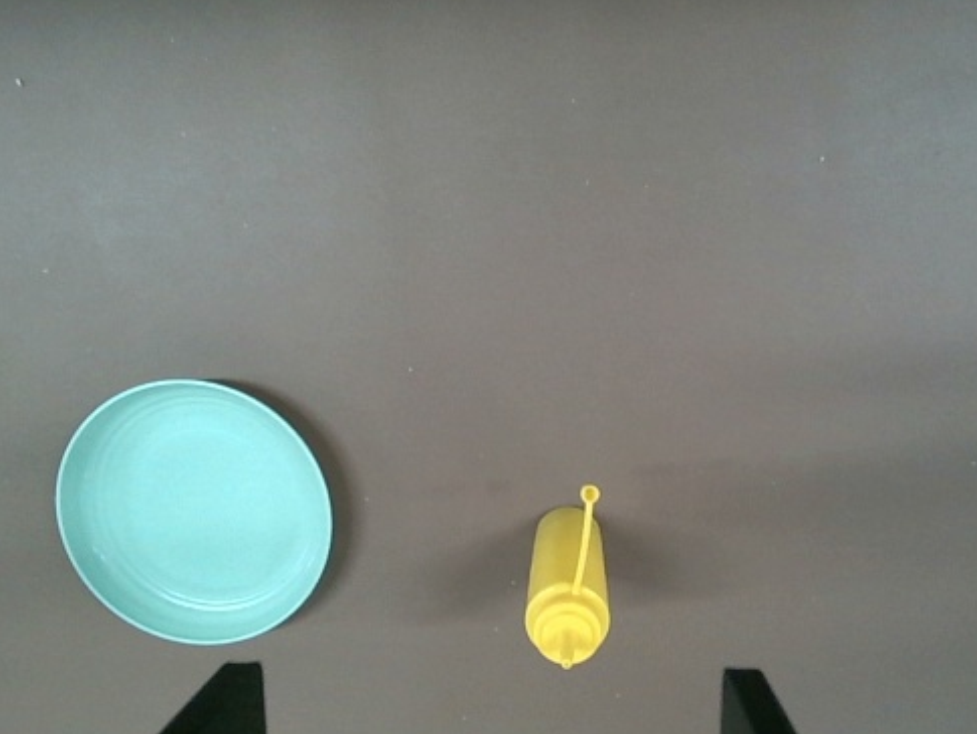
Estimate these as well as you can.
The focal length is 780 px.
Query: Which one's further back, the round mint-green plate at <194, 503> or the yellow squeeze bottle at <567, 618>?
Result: the round mint-green plate
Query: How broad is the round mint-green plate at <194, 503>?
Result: 0.198 meters
